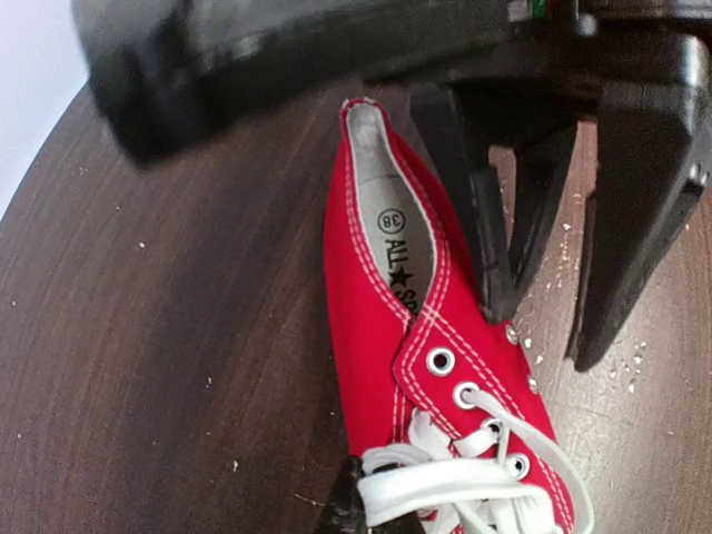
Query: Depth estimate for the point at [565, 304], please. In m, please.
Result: 0.168 m from the camera.
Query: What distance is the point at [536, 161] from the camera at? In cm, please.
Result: About 12.0 cm.
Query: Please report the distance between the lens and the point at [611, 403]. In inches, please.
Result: About 5.8 in.
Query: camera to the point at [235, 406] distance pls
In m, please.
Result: Roughly 0.179 m from the viewpoint.
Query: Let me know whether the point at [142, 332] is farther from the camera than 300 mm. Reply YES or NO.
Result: NO.
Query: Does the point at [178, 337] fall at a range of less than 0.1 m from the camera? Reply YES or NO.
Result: NO.
